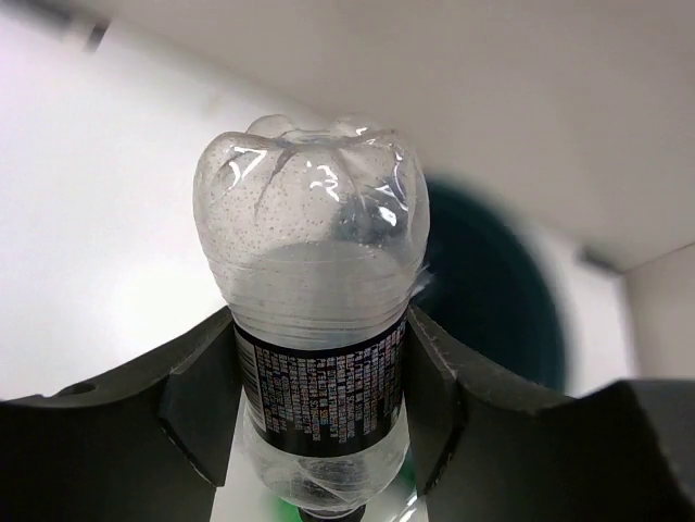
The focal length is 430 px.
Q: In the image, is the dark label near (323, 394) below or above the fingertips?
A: below
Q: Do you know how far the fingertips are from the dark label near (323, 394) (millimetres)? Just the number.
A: 37
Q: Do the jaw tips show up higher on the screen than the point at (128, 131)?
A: no
